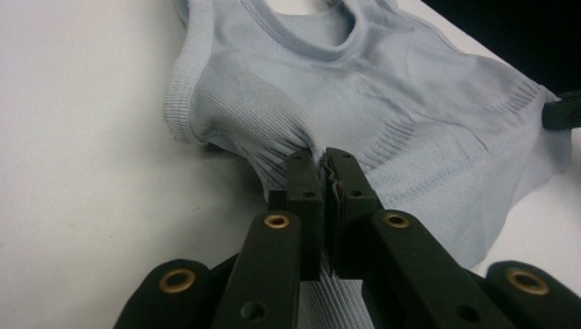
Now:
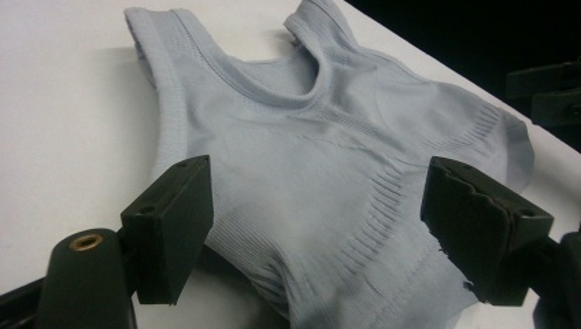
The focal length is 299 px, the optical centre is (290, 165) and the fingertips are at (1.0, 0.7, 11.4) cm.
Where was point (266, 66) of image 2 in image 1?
[298, 19]
